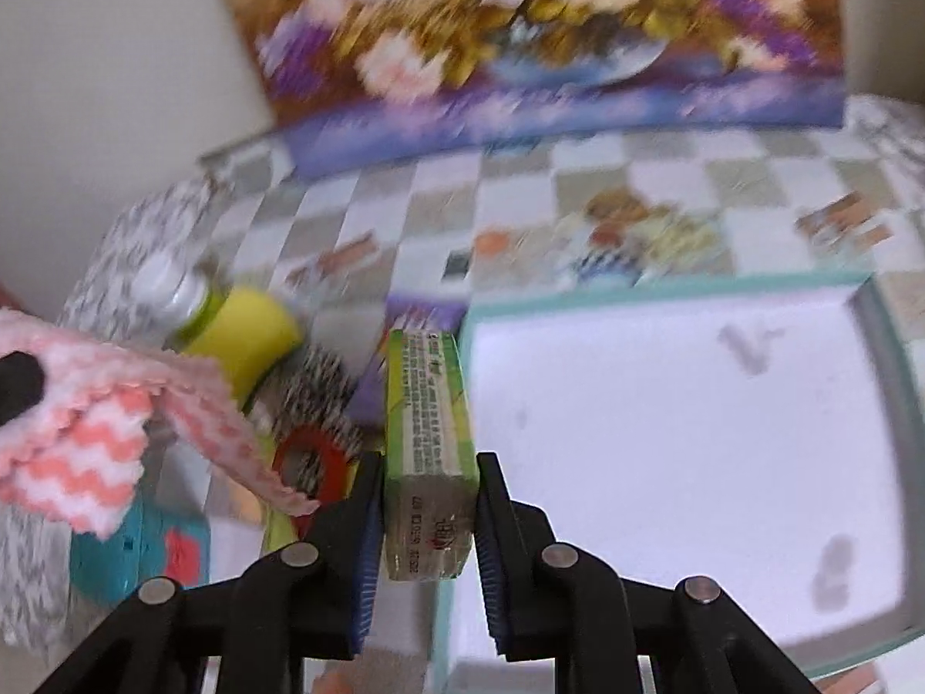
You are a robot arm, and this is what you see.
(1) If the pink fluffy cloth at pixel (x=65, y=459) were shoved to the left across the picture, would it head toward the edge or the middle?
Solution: the edge
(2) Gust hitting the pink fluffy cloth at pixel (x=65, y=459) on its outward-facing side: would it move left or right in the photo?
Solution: right
